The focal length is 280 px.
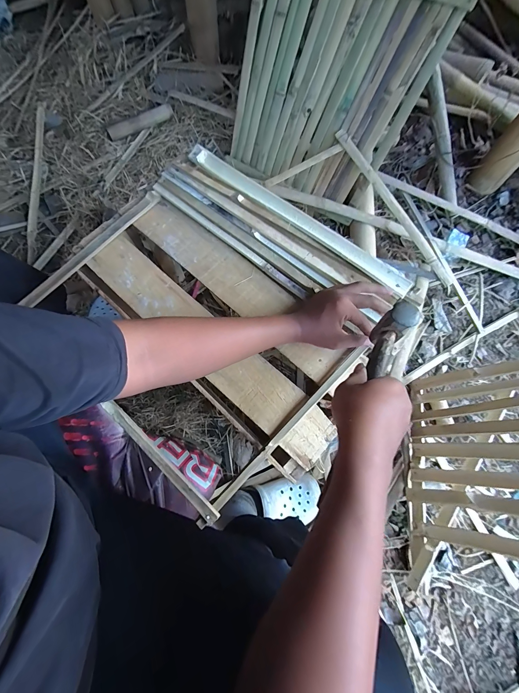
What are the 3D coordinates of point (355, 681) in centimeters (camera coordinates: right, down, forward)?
(6.4, 23.4, 20.4)

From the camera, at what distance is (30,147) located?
0.911 metres

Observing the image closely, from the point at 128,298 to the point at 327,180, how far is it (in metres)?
0.728

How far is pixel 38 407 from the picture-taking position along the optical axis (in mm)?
236

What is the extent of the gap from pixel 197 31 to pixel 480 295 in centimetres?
128.5

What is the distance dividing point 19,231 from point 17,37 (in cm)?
90.1

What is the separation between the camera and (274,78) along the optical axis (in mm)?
801

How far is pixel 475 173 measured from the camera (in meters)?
0.965

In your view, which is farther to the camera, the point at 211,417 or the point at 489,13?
the point at 489,13

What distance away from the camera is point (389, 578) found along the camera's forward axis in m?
0.736

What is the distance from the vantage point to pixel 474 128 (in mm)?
1006

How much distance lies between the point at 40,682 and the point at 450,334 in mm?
1038

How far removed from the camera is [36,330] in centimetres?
22.7

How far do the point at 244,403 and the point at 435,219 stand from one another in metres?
0.934

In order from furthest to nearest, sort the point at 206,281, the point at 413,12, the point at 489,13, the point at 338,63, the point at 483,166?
the point at 489,13 > the point at 483,166 > the point at 338,63 > the point at 413,12 > the point at 206,281

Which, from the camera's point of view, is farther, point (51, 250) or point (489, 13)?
point (489, 13)

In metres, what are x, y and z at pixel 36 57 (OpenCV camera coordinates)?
(-0.880, -1.128, 1.016)

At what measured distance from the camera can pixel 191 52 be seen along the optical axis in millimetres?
982

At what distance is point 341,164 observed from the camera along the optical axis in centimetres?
85.6

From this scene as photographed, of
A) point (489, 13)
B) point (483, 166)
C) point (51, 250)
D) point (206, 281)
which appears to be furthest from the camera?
point (489, 13)

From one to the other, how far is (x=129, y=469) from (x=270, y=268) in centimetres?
45.7

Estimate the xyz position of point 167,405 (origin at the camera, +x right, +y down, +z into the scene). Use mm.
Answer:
(-257, 160, 743)

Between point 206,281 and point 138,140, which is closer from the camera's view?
point 206,281
